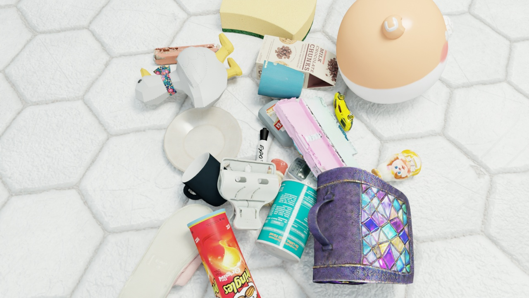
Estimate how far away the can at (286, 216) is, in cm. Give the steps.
Endpoints: (307, 185), (275, 256)
Real size ≈ 16.4 cm
Size in pixels = √((307 - 275)² + (256 - 185)²) = 78 px
Focal length ≈ 380 px
Distance = focal length × real size / size in pixels = 380 × 16.4 / 78 = 79.9 cm
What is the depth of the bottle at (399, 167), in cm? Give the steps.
Endpoints: (375, 175), (419, 156)
Real size ≈ 10.9 cm
Size in pixels = √((419 - 375)² + (175 - 156)²) = 48 px
Distance = focal length × real size / size in pixels = 380 × 10.9 / 48 = 86.3 cm
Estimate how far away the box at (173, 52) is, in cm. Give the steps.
Endpoints: (153, 54), (218, 49)
Real size ≈ 17.9 cm
Size in pixels = √((218 - 153)² + (54 - 49)²) = 65 px
Distance = focal length × real size / size in pixels = 380 × 17.9 / 65 = 104.6 cm
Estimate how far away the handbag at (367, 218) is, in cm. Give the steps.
Endpoints: (357, 168), (357, 284)
Real size ≈ 22.3 cm
Size in pixels = 284 - 168 = 116 px
Distance = focal length × real size / size in pixels = 380 × 22.3 / 116 = 73.1 cm
